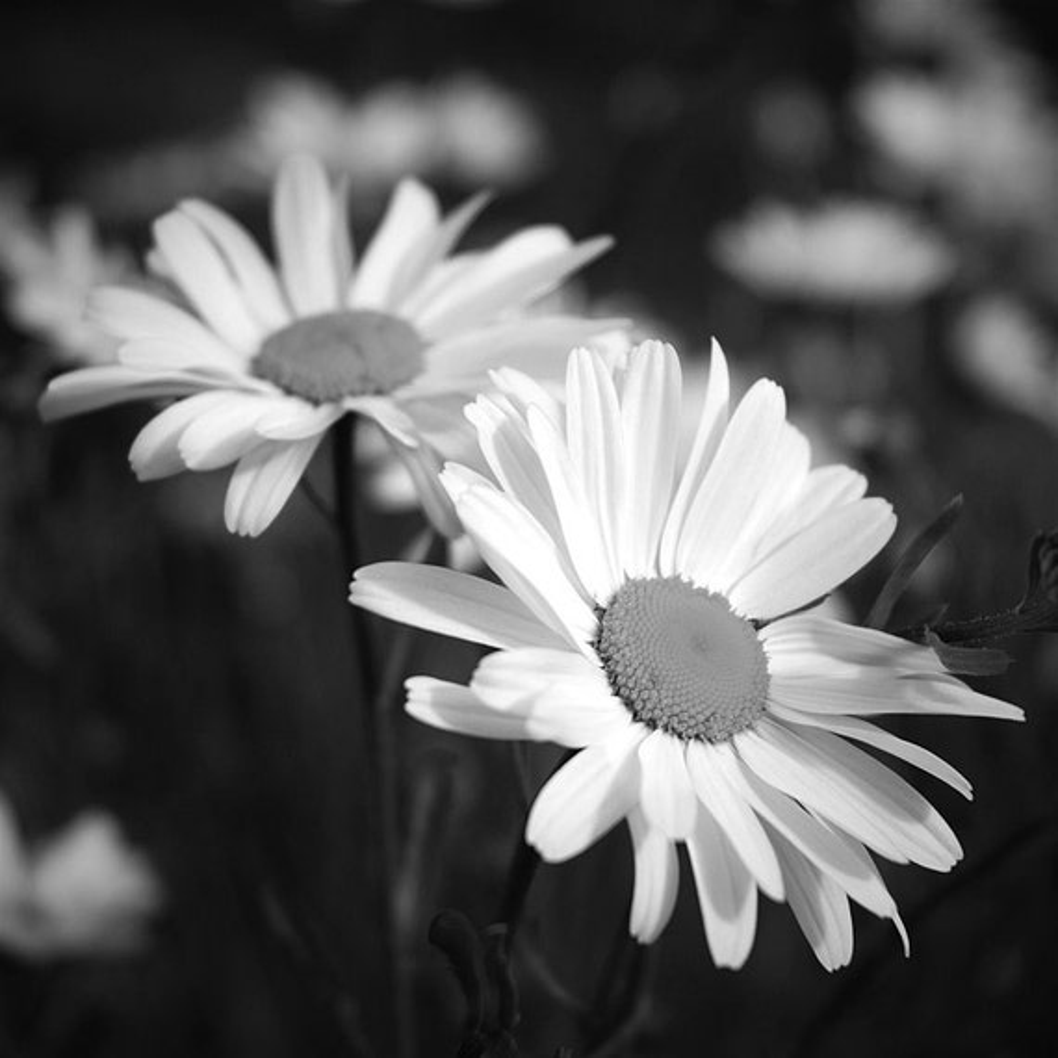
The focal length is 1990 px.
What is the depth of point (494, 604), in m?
0.155
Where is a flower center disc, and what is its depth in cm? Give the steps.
Position in the image: (340, 355)
Endpoints: (251, 362), (424, 346)
Size in pixels = √((424 - 251)² + (362 - 346)²) = 174 px
Real size ≈ 1.6 cm
Depth = focal length · real size / size in pixels = 1990 · 1.6 / 174 = 18.3 cm
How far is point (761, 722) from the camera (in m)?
0.162
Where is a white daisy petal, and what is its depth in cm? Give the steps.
Position in the image: (888, 696)
Endpoints: (769, 689), (1023, 713)
Size in pixels = √((1023 - 769)² + (713 - 689)²) = 255 px
Real size ≈ 2.0 cm
Depth = focal length · real size / size in pixels = 1990 · 2.0 / 255 = 15.6 cm
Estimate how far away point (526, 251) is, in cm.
19.7
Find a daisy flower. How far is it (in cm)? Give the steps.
Position in the image: (685, 648)
Endpoints: (502, 375), (903, 932)
Size in pixels = √((903 - 502)² + (932 - 375)²) = 686 px
Real size ≈ 5.5 cm
Depth = focal length · real size / size in pixels = 1990 · 5.5 / 686 = 16.0 cm
